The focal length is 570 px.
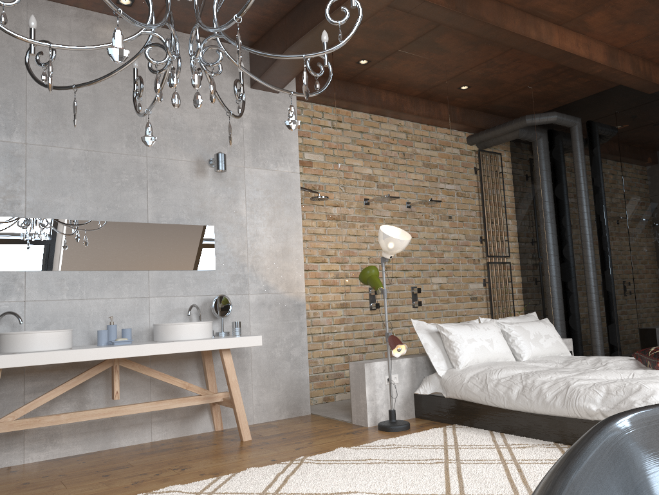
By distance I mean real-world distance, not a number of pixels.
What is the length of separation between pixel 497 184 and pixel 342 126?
6.67ft

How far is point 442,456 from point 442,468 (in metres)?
0.29

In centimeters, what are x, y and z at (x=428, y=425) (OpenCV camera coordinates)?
(77, 139, 446)

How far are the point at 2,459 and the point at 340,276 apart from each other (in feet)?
11.2

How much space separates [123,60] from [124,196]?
275 centimetres

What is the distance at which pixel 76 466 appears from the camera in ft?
12.2

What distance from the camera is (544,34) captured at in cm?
499

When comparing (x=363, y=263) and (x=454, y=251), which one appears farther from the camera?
(x=454, y=251)

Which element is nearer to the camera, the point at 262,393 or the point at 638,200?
the point at 262,393

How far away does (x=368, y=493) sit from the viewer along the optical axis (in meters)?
2.84

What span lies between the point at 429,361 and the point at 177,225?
242 cm

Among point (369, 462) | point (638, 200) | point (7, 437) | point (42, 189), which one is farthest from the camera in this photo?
point (638, 200)

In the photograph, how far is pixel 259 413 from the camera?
16.1 feet

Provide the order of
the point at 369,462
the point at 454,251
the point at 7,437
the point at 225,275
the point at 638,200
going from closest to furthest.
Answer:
1. the point at 369,462
2. the point at 7,437
3. the point at 225,275
4. the point at 454,251
5. the point at 638,200

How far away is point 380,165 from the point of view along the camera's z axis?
203 inches

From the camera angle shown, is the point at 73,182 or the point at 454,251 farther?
the point at 454,251

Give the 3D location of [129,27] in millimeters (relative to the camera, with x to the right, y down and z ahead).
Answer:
(-1628, -1791, 4650)

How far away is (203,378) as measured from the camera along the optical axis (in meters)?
4.65

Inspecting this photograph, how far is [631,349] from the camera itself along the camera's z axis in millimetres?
6502

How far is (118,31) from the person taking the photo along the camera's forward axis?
74.0 inches

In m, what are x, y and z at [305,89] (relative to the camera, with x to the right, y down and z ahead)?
(-0.10, -0.63, 2.26)

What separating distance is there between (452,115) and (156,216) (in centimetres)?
309

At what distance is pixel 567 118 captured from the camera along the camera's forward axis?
22.1 feet
